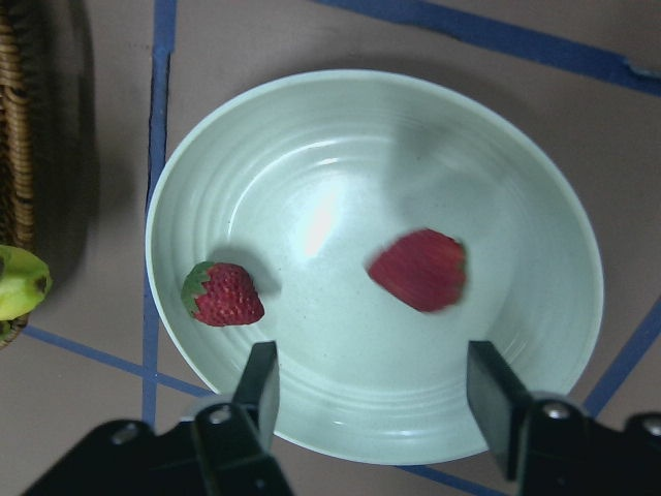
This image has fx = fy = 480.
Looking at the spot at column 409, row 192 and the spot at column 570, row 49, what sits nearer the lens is the spot at column 570, row 49.
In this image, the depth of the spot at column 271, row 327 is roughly 25 centimeters.
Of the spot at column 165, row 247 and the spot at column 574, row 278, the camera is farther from the spot at column 165, row 247.
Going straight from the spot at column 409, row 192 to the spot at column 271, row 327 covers 11 centimeters.
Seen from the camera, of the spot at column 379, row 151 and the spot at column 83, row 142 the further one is the spot at column 83, row 142.
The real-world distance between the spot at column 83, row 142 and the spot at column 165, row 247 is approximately 7 centimeters.
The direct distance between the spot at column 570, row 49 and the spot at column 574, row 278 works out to 9 centimeters.
